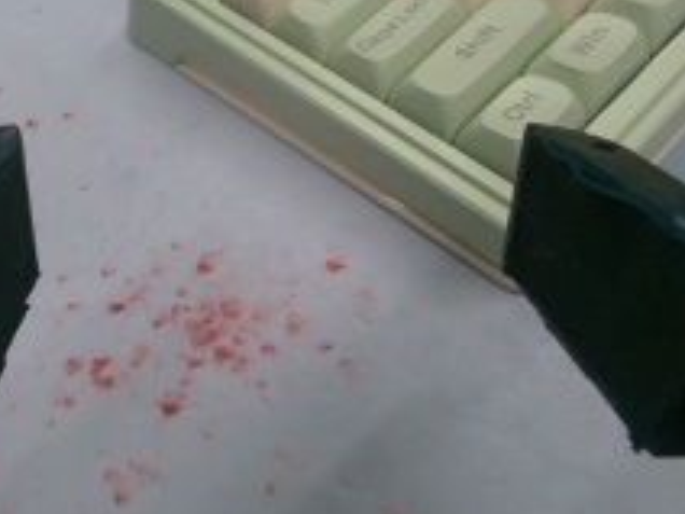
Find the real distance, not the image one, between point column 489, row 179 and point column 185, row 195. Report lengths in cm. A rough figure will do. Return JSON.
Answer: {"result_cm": 8}
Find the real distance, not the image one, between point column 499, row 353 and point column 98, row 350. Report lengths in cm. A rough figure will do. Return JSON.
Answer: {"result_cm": 9}
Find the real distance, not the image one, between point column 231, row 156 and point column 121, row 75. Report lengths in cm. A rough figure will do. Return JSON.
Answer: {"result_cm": 5}
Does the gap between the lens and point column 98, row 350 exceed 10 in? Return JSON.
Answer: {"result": false}
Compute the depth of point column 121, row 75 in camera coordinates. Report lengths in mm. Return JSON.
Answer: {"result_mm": 212}
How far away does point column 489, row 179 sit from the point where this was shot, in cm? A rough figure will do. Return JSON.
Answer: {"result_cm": 15}
